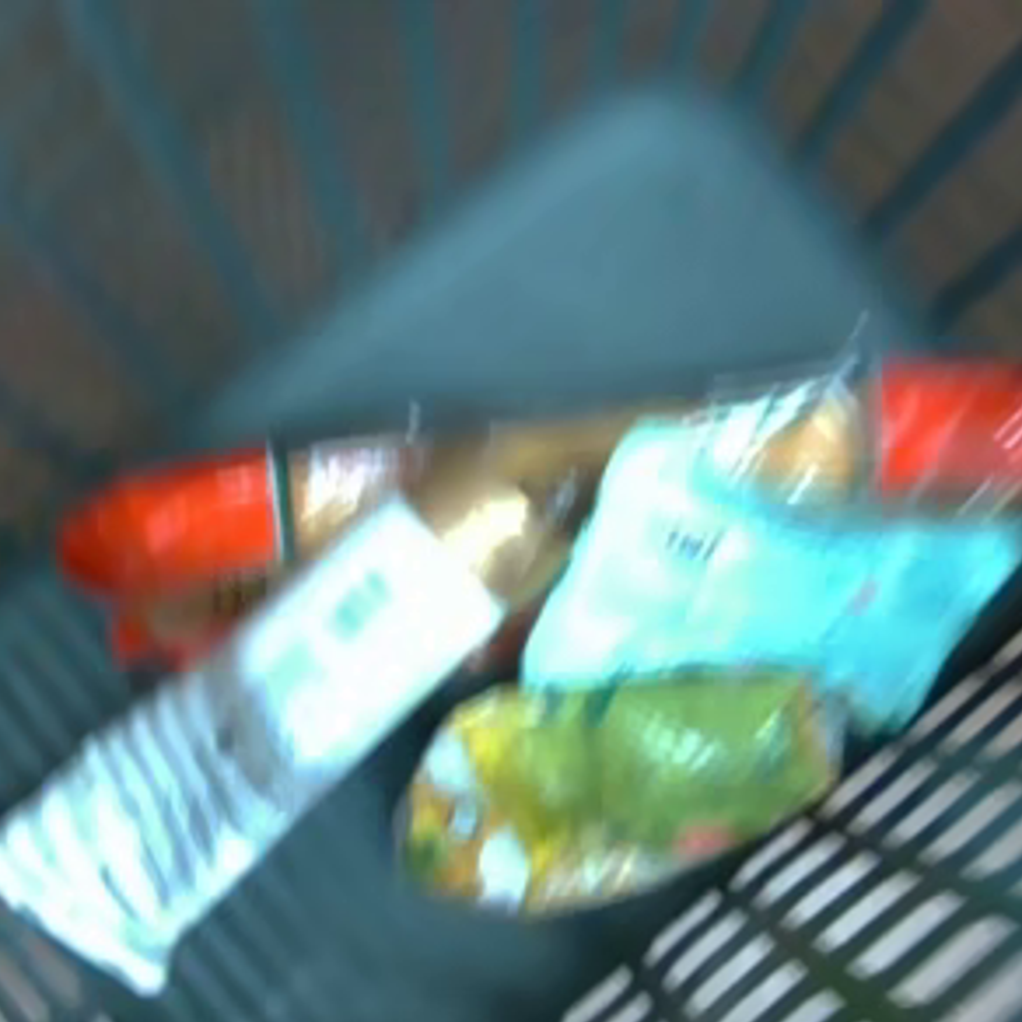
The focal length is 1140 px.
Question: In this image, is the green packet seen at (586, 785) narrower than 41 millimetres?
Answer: No

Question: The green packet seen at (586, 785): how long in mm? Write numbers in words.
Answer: One hundred thirty-three millimetres

